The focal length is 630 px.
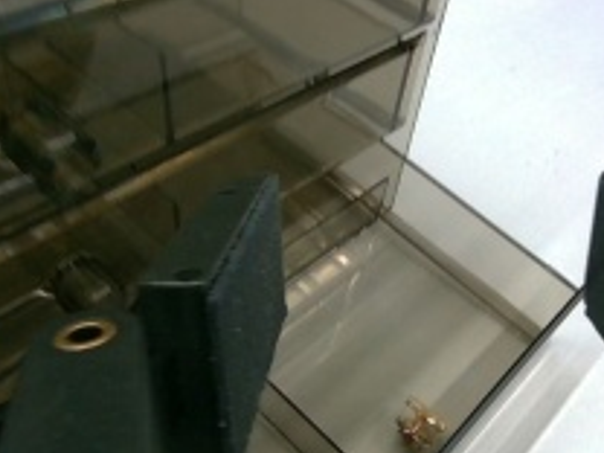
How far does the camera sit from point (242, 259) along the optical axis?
0.074 m

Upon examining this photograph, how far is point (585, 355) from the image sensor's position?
0.180 m

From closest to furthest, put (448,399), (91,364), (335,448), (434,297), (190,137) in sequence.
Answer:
(91,364), (190,137), (335,448), (448,399), (434,297)

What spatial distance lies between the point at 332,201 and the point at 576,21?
22.0 cm

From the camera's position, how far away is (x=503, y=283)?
176 millimetres

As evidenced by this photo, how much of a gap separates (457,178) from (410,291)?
6.1 centimetres

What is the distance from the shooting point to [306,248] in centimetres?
18.9

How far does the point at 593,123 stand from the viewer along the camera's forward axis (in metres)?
0.260

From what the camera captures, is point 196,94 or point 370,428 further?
point 370,428

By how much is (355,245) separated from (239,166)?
2.80 inches

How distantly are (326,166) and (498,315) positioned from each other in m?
0.070

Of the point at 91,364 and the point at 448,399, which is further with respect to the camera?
the point at 448,399

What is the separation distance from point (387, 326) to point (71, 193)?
109 millimetres

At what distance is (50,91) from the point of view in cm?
9.4

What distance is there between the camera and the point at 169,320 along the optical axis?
68 millimetres

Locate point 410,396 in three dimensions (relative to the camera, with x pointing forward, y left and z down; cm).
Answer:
(16.6, -2.9, 4.6)

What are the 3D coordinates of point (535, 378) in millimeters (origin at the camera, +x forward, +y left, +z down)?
(173, -67, 44)

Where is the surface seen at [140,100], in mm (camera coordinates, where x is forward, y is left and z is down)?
(107, 25, -20)

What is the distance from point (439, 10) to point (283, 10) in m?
0.056

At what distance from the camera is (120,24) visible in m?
0.096

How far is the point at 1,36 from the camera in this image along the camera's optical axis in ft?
0.278

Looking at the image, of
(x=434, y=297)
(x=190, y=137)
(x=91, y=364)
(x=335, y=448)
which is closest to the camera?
(x=91, y=364)

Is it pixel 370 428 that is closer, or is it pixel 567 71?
pixel 370 428
